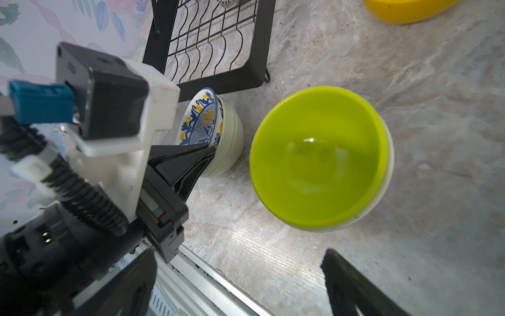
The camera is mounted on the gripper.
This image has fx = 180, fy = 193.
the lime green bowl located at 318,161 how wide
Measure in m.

Just about 0.112 m.

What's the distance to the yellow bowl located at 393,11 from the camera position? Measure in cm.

17.3 cm, roughly.

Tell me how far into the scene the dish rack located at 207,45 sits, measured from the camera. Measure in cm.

38.9 cm, roughly.

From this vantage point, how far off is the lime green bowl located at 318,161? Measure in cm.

Roughly 18.9 cm.

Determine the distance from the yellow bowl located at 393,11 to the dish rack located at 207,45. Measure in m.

Just about 0.325 m.

